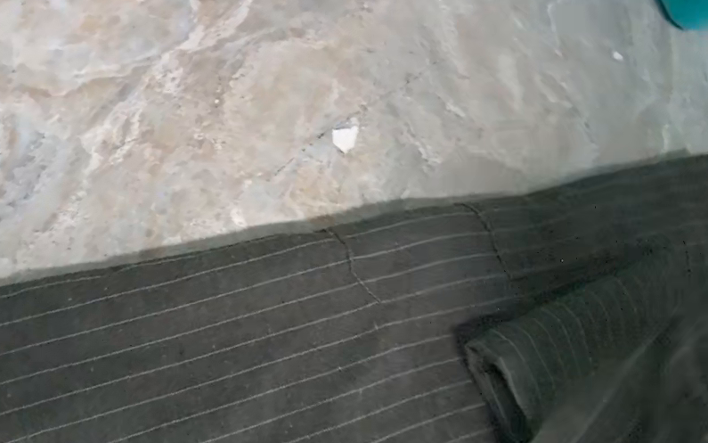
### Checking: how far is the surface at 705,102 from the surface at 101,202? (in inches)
I'd say 18.1 in.

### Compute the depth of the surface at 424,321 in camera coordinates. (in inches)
Somewhere near 13.1 in.

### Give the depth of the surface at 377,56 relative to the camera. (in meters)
Depth: 0.407 m.

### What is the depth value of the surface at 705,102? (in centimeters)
The surface at 705,102 sits about 53.6 cm away.

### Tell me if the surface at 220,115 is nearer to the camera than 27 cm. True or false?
false

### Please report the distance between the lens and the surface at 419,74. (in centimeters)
Roughly 41.8 cm.

